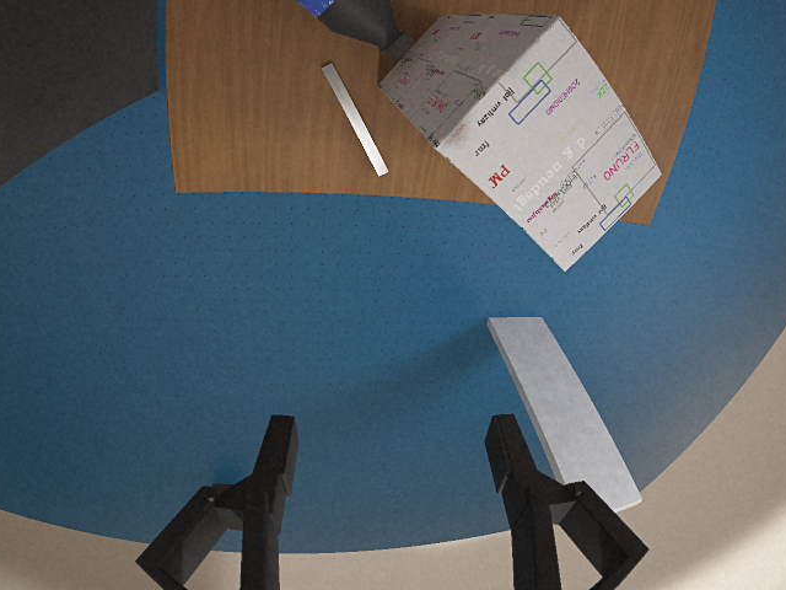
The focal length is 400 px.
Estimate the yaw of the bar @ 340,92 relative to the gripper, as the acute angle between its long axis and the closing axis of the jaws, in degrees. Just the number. 64
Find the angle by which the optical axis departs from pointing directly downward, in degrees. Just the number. 39
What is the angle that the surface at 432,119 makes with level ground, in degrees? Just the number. 90
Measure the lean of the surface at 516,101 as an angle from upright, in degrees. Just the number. 90
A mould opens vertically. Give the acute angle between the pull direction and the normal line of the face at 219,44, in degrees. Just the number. 0
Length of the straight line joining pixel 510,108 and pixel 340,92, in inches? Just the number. 9
